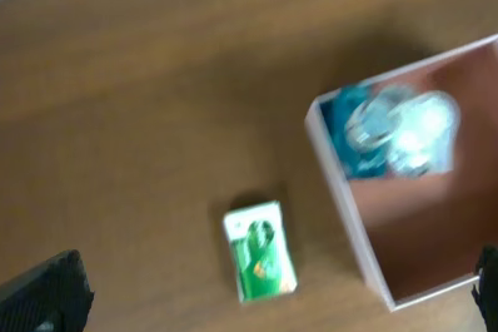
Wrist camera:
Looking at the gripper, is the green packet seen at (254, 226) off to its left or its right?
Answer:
left
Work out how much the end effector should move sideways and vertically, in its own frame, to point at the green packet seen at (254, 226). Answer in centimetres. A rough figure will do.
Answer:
3 cm to the left; 20 cm down
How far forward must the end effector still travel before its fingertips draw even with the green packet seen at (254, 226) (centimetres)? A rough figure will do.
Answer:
25 cm
